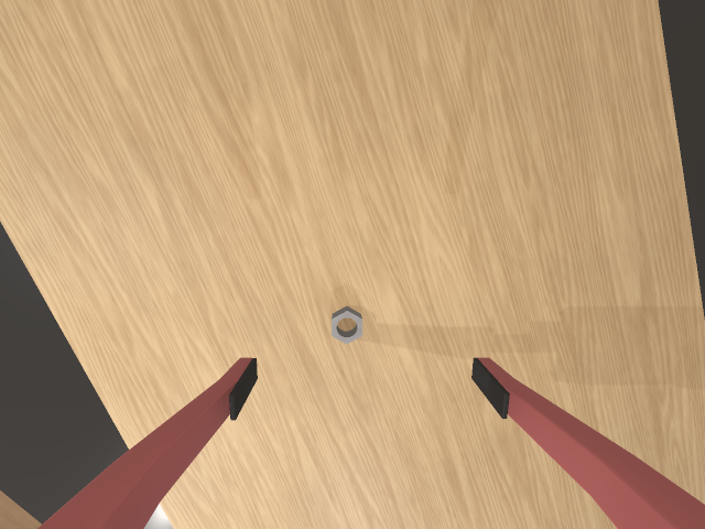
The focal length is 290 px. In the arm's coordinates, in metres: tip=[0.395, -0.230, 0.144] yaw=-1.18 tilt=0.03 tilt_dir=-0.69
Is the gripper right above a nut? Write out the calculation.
Nut: pixel (347, 334)
Where the gripper would land: (358, 330)
Offset right in the image: about -0.007 m
Offset up in the image: about -0.004 m
Image right, in the arm's axes = (cos(yaw), sin(yaw)) = (cos(-1.18), sin(-1.18)) = (0.381, -0.925)
Image up, in the arm's axes = (-sin(yaw), cos(yaw)) = (0.925, 0.381)
Move = offset right * image right + offset up * image up = -0.007 * (0.381, -0.925) + (-0.004) * (0.925, 0.381) = (-0.006, 0.005) m
Target = tip + move = (0.395, -0.230) + (-0.006, 0.005) = (0.389, -0.225) m
Distance to move = sqrt((-0.006)^2 + 0.005^2) = 0.008 m
Lined up (within 0.02 m)? 0.008 < 0.02, so yes
